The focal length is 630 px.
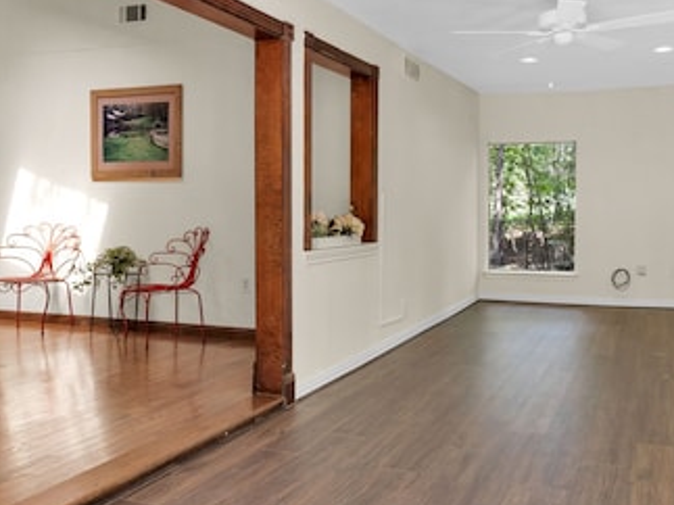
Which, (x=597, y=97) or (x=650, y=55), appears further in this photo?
(x=597, y=97)

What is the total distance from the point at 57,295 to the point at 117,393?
9.54 ft

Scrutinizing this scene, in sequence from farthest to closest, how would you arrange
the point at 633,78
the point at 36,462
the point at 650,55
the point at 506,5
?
the point at 633,78
the point at 650,55
the point at 506,5
the point at 36,462

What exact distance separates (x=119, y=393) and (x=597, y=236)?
5539 mm

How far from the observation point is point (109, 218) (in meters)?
6.55

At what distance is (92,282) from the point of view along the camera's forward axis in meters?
6.57

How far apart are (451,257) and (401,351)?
6.32 feet

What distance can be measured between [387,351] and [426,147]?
2.12m

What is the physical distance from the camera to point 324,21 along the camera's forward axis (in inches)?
175

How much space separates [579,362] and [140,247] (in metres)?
4.12

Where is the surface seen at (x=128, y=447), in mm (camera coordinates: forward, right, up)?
(3378, -962, -935)

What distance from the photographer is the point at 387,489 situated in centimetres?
279

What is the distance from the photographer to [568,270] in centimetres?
761

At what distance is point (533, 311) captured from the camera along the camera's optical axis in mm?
7077

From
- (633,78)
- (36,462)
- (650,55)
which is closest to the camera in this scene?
(36,462)

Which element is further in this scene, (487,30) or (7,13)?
(7,13)

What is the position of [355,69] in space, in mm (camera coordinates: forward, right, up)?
(4918, 170, 1414)

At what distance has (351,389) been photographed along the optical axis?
4377 mm

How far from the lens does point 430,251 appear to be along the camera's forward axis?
253 inches

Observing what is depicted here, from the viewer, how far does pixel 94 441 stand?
11.5 ft

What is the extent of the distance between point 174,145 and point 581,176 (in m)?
4.63

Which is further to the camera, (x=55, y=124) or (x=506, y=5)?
(x=55, y=124)

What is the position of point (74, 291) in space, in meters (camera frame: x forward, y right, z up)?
(6.75, -2.43, -0.35)
